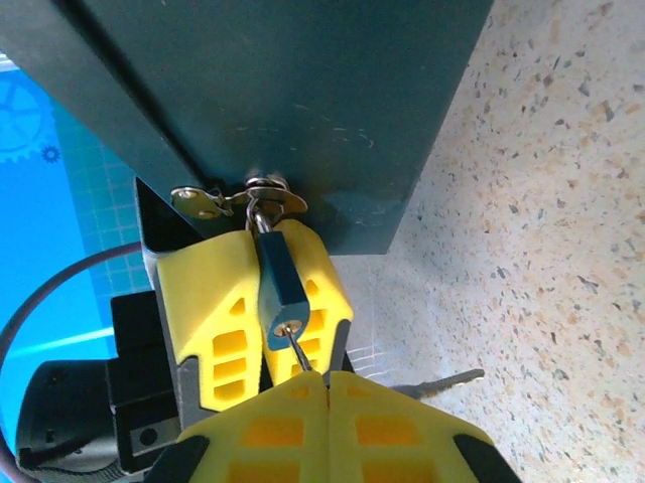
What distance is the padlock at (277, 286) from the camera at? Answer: about 0.10 m
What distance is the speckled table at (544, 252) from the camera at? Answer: about 0.12 m
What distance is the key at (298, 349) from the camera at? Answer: about 0.11 m
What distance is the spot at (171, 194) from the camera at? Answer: about 0.10 m
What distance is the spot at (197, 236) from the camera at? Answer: about 0.19 m
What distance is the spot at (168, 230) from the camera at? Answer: about 0.18 m
